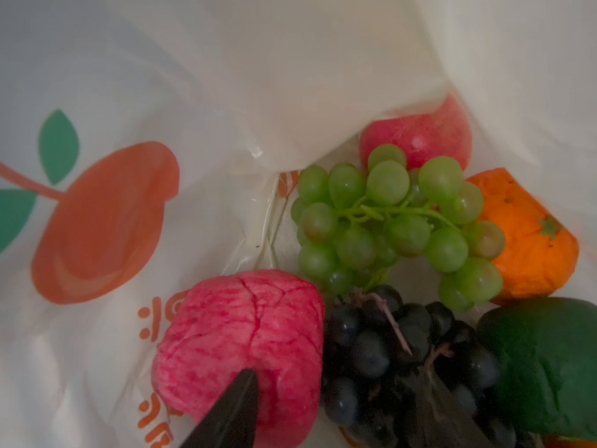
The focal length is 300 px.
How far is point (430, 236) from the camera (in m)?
0.131
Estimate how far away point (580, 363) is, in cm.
12.7
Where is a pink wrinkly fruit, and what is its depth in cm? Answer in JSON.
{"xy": [242, 340], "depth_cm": 10.0}
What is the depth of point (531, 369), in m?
0.132
